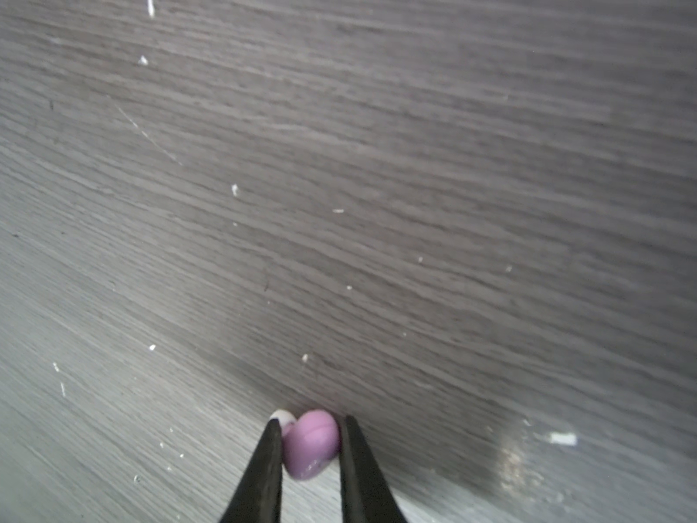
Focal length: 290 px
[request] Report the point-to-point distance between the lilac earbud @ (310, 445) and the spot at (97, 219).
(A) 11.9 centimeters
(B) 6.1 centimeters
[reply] (A)
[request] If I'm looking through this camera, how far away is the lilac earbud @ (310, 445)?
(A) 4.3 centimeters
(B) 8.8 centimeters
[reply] (B)
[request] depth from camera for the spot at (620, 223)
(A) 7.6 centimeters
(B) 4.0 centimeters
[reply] (A)
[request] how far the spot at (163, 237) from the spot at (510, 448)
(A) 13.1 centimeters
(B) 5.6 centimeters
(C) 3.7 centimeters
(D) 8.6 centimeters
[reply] (A)
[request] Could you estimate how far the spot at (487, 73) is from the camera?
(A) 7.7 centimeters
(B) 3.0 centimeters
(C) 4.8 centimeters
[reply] (A)
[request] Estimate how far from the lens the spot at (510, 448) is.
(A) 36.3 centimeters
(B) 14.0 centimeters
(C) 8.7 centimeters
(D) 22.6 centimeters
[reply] (C)
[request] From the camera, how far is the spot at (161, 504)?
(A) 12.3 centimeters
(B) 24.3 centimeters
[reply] (A)
